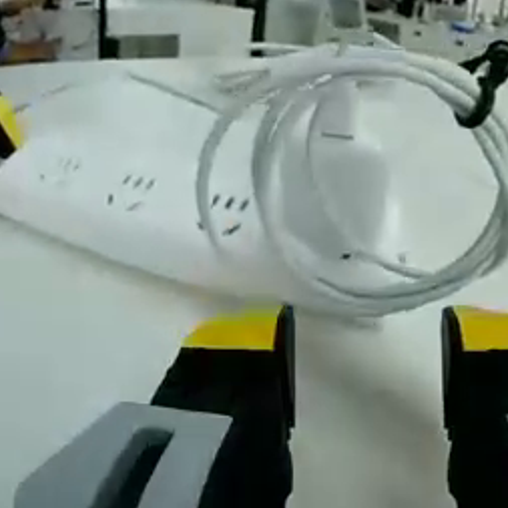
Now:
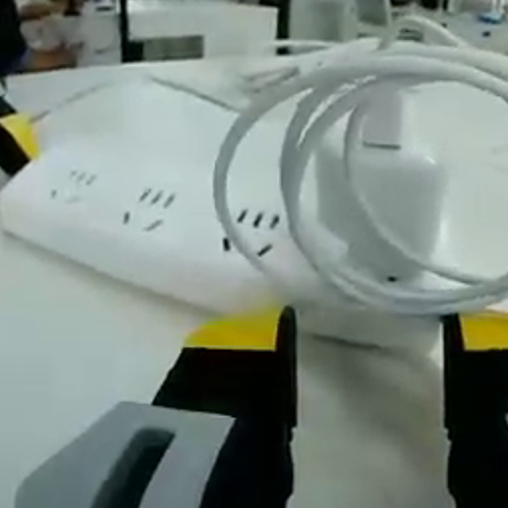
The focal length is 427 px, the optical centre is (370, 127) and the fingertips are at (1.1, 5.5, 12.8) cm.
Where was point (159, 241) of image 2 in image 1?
[141, 221]
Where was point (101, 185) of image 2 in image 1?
[86, 170]
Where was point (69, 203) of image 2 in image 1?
[56, 187]
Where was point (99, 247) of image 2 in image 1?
[84, 227]
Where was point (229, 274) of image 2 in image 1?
[204, 253]
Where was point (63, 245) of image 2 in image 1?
[49, 225]
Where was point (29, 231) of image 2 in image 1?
[17, 212]
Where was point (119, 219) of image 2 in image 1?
[103, 201]
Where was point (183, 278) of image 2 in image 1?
[163, 256]
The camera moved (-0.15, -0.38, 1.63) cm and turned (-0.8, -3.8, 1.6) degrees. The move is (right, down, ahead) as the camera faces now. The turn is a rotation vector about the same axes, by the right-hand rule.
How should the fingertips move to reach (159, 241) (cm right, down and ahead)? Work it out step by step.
Same point in image 1: (141, 221)
Lens distortion: too large to triangulate
Depth: about 15.0 cm
Right of the camera: about -8.4 cm
Down from the camera: about 4.6 cm
From the fingertips = (right, down, depth) - fingertips = (-8.4, 4.6, 15.0) - (1.1, 5.5, 12.8) = (-9.5, -0.9, 2.2) cm
Between the fingers? no
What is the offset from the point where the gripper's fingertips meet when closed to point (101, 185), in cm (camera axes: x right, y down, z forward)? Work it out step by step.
Same point in image 1: (86, 170)
Lens distortion: too large to triangulate
Depth: about 17.3 cm
Right of the camera: about -12.9 cm
Down from the camera: about 2.8 cm
From the fingertips = (right, down, depth) - fingertips = (-12.9, 2.8, 17.3) - (1.1, 5.5, 12.8) = (-14.0, -2.7, 4.5) cm
Between the fingers? no
